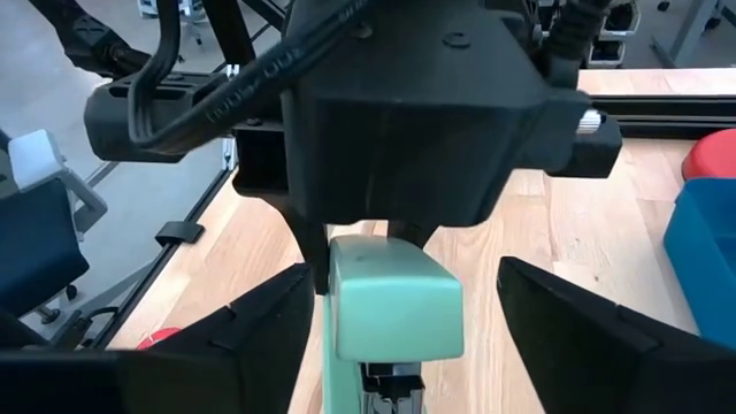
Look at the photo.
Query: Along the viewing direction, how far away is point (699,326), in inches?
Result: Roughly 11.9 inches
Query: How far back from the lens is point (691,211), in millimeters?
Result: Roughly 324 millimeters
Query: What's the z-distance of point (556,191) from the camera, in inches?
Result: Roughly 17.2 inches
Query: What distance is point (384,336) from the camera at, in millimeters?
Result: Roughly 86 millimeters
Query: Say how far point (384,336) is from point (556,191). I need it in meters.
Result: Roughly 0.417 meters
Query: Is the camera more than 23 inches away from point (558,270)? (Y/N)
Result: N
